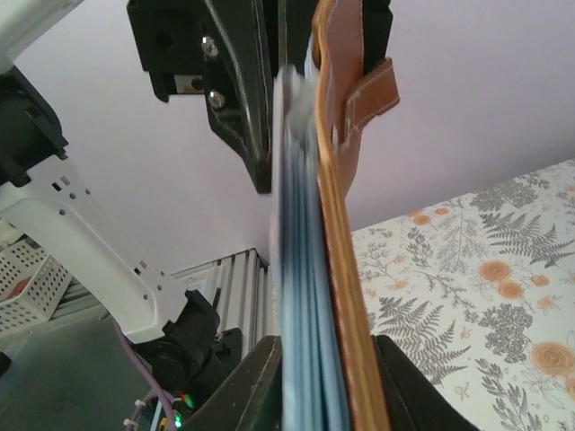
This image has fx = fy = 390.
Query: If I'm looking through this camera, how far away is the spot at pixel column 216, row 255? Answer in millimetres.
Result: 783
Query: What is the depth value of the spot at pixel column 67, row 180? Answer in millimetres.
Result: 362
Query: Next, the distance between the spot at pixel column 385, row 164 and the spot at pixel column 75, row 117. Answer in millimetres.
Result: 520
Query: Estimate how far from the lens the spot at pixel column 208, row 382 is. Answer in millimetres.
Result: 465
Query: Out of the spot at pixel column 60, row 176 and the spot at pixel column 44, row 285, which is closer in?
Result: spot at pixel column 60, row 176
Query: Could you estimate how far the spot at pixel column 385, row 164 is from the camera? Answer in millimetres.
Result: 687
